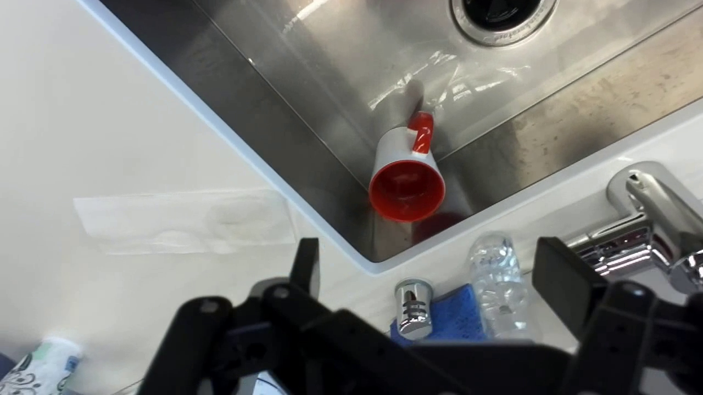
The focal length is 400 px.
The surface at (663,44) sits 17 inches from the camera.
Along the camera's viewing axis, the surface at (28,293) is 21 inches out.
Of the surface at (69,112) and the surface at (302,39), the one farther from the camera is the surface at (302,39).
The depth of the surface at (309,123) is 23 inches.
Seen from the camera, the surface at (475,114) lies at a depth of 22 inches.
